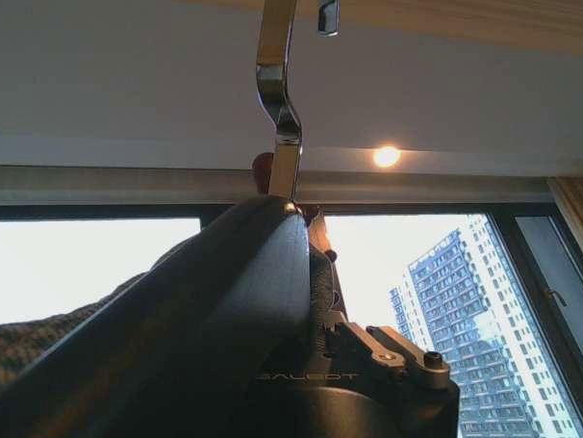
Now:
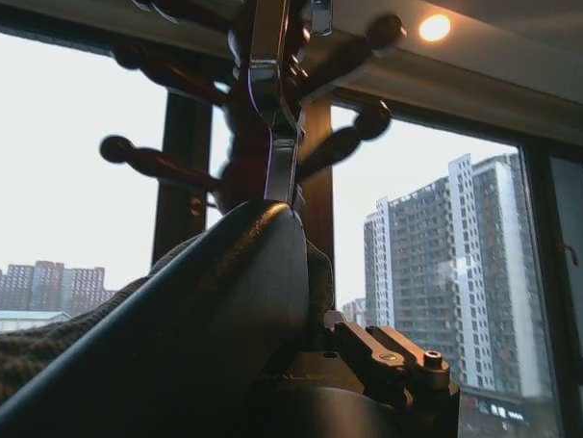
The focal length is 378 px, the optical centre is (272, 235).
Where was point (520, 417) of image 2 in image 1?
out of view
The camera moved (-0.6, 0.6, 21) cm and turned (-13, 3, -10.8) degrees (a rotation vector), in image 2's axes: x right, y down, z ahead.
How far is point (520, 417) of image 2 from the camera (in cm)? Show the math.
In image 1: out of view, so can't triangulate
Depth by eye ≈ 173.3 cm
